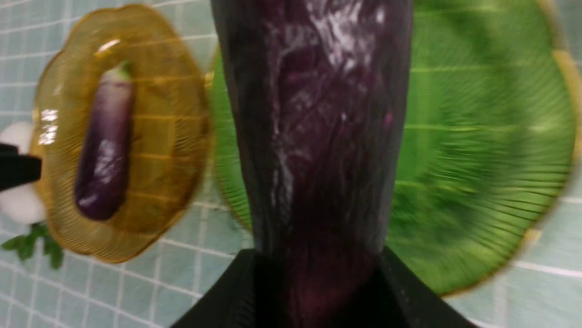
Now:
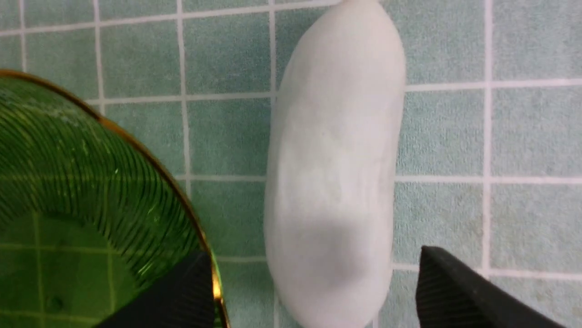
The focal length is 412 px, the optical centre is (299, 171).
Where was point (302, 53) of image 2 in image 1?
out of view
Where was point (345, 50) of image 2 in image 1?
out of view
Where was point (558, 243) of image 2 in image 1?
out of view
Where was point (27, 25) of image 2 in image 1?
out of view
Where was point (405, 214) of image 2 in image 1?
out of view
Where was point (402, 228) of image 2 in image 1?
out of view
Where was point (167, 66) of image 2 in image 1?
out of view
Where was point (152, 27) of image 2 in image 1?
out of view
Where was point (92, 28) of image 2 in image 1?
out of view
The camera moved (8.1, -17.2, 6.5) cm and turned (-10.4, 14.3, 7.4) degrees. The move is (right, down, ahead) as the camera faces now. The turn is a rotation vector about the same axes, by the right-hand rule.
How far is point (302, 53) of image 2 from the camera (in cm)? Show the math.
Same point in image 1: out of view, so can't triangulate
Depth ≈ 14.3 cm
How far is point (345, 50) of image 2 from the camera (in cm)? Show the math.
Same point in image 1: out of view, so can't triangulate
Depth ≈ 13.6 cm
